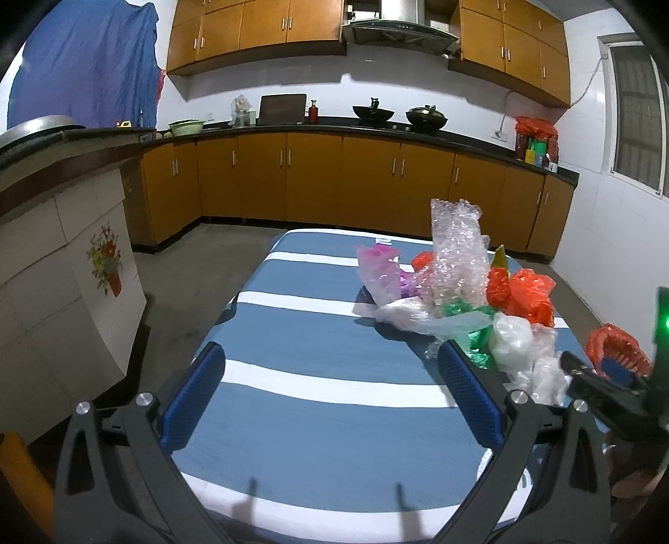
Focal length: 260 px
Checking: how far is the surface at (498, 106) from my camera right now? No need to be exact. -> It's 158 cm away.
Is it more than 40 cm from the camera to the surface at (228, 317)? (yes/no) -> no
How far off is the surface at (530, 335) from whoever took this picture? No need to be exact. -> Maybe 19 cm.
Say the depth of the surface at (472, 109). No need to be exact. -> 166 cm.
